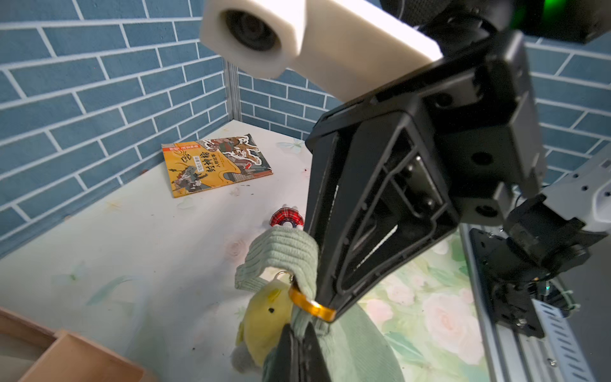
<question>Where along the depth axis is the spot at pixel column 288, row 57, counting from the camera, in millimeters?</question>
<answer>73 mm</answer>
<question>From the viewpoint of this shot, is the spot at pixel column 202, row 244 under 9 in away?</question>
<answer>no</answer>
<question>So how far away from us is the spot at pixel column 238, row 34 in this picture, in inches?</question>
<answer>3 in</answer>
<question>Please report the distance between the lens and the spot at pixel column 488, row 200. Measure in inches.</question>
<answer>3 in</answer>
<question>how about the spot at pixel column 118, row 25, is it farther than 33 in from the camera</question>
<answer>no</answer>
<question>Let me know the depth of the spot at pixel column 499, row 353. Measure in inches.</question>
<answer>12 in</answer>
